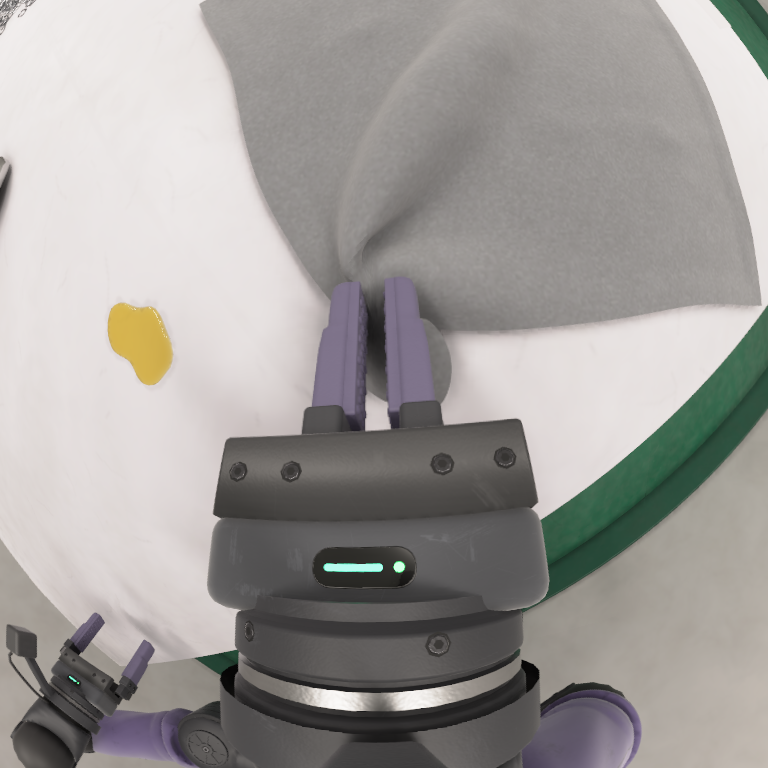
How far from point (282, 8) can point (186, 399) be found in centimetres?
24.4

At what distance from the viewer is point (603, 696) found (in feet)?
0.339

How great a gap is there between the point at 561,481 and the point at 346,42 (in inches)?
10.67

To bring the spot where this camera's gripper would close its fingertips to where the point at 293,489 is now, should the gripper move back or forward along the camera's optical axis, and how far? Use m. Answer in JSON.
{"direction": "back", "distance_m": 0.059}

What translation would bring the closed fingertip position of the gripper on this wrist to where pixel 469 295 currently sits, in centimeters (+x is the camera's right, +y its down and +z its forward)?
(4.0, -0.4, 1.3)

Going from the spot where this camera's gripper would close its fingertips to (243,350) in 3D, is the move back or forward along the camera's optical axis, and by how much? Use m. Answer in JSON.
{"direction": "forward", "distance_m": 0.041}

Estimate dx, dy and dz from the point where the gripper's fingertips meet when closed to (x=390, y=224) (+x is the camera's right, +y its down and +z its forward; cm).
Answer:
(0.6, -3.3, 0.6)

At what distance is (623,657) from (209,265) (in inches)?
48.66

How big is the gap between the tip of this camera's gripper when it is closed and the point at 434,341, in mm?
30

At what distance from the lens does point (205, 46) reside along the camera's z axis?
115 millimetres

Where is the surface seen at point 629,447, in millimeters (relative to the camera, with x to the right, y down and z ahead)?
(148, 38, 168)

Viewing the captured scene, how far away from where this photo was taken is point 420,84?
0.337 ft

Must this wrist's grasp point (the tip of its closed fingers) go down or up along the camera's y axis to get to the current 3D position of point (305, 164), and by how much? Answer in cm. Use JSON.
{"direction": "up", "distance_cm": 7.0}

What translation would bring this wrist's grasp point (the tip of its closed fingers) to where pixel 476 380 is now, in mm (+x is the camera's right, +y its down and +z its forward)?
(48, 31, 38)

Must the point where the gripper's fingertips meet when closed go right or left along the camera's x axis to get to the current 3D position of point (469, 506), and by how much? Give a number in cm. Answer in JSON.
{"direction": "right", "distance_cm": 2.0}

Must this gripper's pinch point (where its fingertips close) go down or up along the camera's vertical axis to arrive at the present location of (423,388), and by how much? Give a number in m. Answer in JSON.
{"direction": "down", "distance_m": 0.034}

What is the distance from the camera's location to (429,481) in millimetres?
65

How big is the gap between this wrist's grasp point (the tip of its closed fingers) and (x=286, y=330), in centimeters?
5.8

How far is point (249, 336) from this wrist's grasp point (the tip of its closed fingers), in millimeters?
76

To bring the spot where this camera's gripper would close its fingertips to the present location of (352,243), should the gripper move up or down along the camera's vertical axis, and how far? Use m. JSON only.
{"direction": "up", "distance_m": 0.019}
